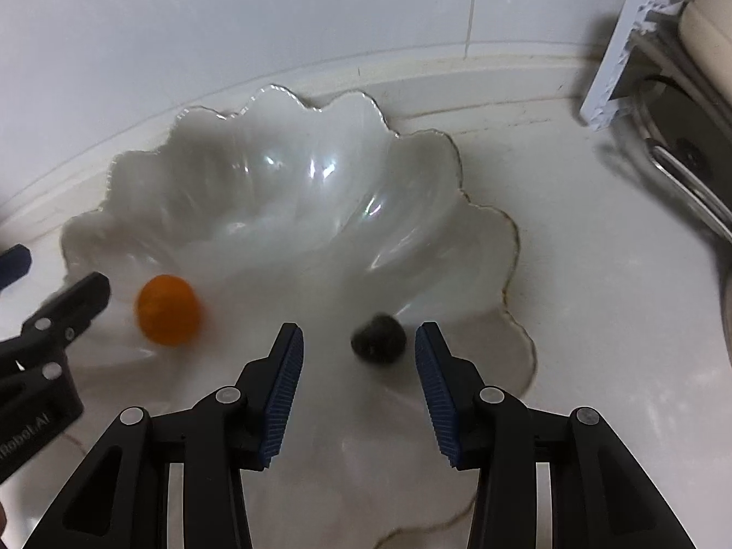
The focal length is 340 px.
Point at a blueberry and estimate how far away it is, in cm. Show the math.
Location: (379, 342)
Endpoints: (360, 357), (400, 325)
Apparent size = sqrt((400 - 360)^2 + (357 - 325)^2) = 51 px
Real size: about 2.8 cm
Distance from the camera = focal length * real size / apparent size = 340 * 2.8 / 51 = 18.7 cm
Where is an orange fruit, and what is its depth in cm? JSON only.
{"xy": [167, 305], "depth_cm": 17.2}
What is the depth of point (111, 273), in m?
0.19
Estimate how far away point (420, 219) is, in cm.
18.7
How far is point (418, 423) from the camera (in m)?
0.15
